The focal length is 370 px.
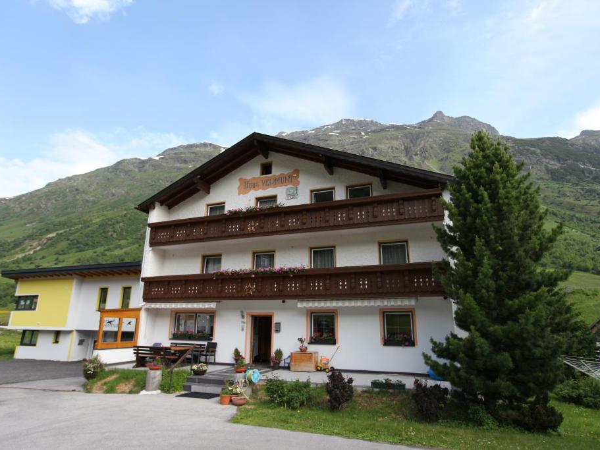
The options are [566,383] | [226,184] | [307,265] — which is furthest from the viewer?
[226,184]

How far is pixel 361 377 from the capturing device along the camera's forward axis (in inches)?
573

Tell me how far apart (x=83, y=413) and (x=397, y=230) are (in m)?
13.7

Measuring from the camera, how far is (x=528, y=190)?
1102 cm

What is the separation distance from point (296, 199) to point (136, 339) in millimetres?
11461

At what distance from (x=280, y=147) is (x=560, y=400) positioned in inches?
664

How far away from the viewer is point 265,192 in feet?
67.6

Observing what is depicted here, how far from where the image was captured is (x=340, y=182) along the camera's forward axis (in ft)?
62.5

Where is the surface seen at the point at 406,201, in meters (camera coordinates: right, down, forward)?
(4.64, -1.04, 16.11)

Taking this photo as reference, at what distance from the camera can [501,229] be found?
34.1 ft

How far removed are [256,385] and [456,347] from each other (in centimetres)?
715

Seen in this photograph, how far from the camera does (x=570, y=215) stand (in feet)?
254

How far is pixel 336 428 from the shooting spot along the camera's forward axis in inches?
371

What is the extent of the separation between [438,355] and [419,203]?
23.5 feet

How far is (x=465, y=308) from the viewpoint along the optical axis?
990cm

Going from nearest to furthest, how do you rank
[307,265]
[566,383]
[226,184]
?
[566,383] < [307,265] < [226,184]

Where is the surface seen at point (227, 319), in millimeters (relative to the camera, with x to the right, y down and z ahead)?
(-3775, 4931, 19122)

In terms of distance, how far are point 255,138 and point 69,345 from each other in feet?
60.9

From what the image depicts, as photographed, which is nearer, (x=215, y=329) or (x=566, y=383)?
(x=566, y=383)

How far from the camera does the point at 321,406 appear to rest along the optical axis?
11299 millimetres

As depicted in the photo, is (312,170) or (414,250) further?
(312,170)

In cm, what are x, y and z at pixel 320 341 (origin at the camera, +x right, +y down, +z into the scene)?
(94, 538, 1699)
